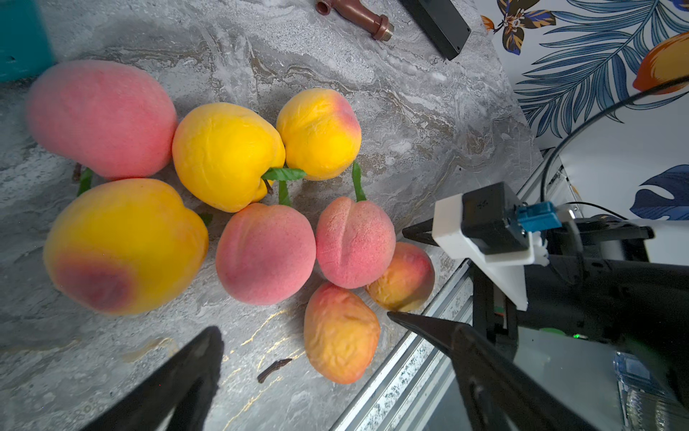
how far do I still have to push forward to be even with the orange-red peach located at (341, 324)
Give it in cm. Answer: 7.3
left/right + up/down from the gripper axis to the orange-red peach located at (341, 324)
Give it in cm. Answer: 0.2 right / 8.4 down
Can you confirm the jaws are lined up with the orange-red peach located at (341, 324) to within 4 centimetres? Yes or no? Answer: No
